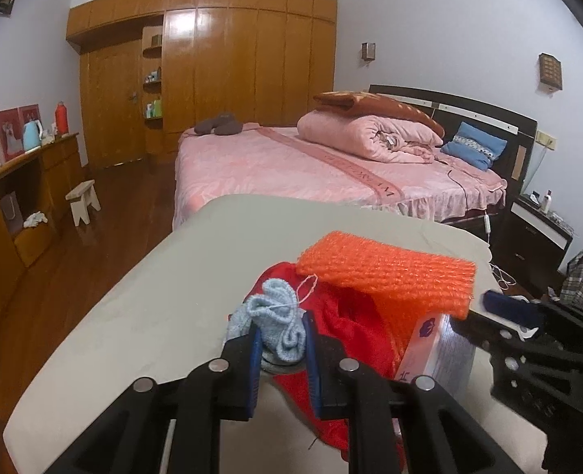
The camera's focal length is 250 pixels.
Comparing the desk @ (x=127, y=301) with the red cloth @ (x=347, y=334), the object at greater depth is the desk.
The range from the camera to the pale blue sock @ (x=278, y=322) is 10.0cm.
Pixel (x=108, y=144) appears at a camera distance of 262.3cm.
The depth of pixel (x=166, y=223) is 149.0cm.
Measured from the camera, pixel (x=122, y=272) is 105.8cm away.
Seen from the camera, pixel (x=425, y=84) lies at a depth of 177.1cm.
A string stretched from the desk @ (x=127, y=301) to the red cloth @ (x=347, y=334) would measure 24.3cm.
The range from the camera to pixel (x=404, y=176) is 97.8cm.
